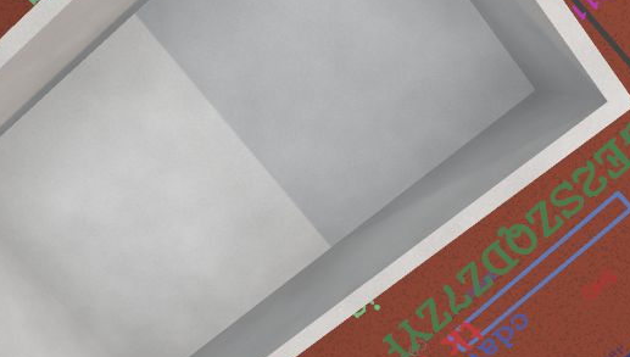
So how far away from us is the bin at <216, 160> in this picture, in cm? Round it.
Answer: ~27 cm
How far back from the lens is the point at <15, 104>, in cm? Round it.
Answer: ~25 cm
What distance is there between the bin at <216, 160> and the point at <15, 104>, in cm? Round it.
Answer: ~8 cm
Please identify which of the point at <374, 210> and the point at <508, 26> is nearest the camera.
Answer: The point at <508, 26>
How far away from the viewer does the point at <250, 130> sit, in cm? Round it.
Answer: ~27 cm
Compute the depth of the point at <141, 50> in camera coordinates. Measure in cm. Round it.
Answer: ~27 cm
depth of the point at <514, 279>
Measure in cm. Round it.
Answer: ~29 cm
